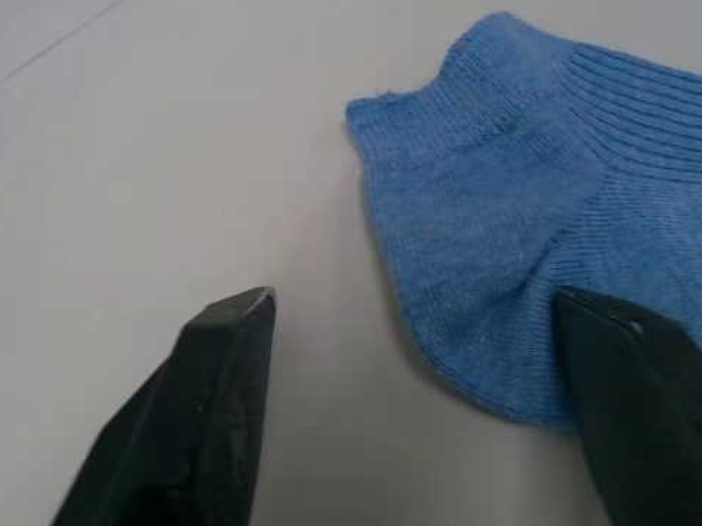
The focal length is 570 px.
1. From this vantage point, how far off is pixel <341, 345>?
10.5cm.
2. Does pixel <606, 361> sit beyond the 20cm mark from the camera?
No.
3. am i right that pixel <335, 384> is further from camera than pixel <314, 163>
No.
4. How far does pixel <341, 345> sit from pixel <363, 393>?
1.0cm.
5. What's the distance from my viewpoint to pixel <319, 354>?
10.4cm.
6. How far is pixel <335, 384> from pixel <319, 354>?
0.6cm.
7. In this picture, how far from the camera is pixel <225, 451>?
6.7cm.
